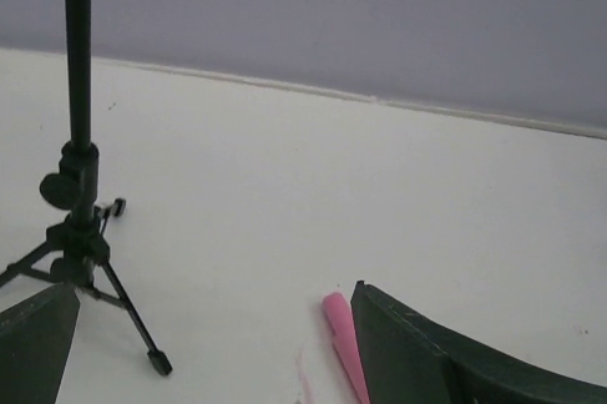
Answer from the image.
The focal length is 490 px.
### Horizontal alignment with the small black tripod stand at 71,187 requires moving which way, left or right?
Left.

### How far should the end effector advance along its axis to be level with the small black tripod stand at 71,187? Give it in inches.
4.1 inches.

